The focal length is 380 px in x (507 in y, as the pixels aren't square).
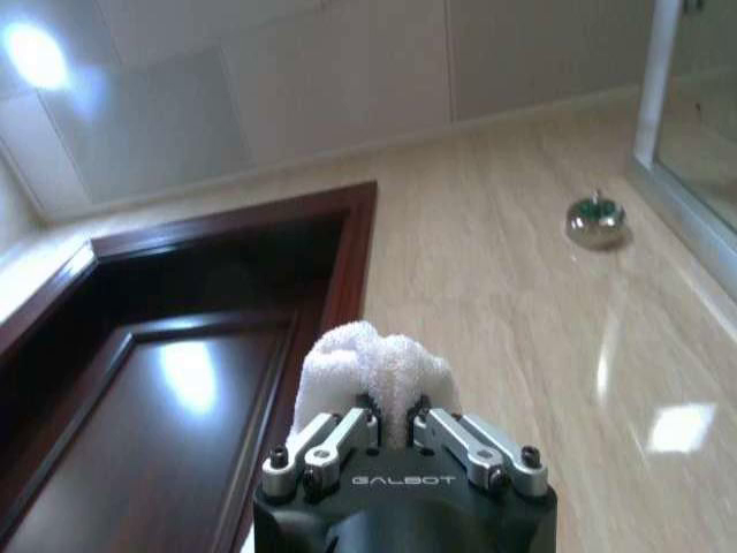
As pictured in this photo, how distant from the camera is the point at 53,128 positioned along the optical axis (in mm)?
1180

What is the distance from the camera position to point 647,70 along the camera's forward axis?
658 millimetres

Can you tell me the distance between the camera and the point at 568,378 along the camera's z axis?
0.463 meters

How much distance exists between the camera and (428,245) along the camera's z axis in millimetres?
725

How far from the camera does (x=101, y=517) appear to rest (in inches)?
23.67

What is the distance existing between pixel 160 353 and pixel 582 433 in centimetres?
86.0

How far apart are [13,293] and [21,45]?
0.538 meters

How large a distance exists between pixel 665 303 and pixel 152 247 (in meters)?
1.074

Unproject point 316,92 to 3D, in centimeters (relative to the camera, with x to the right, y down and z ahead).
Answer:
(-16.5, -40.5, 106.5)

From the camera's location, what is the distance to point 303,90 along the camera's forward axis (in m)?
1.064

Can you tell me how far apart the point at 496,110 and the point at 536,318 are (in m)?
0.644

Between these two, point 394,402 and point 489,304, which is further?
point 489,304

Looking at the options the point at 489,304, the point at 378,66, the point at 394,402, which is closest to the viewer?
the point at 394,402

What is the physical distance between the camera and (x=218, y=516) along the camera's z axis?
0.553 metres

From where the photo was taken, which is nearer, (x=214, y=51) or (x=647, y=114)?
(x=647, y=114)

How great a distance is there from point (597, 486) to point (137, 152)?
135.5 cm

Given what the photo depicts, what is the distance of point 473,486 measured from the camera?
0.413 ft

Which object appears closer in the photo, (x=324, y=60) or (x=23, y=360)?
(x=23, y=360)

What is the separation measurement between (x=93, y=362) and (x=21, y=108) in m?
0.743

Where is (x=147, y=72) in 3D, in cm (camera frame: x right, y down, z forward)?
(-65.5, -45.8, 107.9)

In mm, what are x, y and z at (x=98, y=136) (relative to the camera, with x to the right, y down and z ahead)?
(-872, -348, 1179)

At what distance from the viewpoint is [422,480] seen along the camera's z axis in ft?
0.411

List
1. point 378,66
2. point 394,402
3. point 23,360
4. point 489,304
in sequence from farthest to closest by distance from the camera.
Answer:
point 378,66 > point 23,360 > point 489,304 > point 394,402
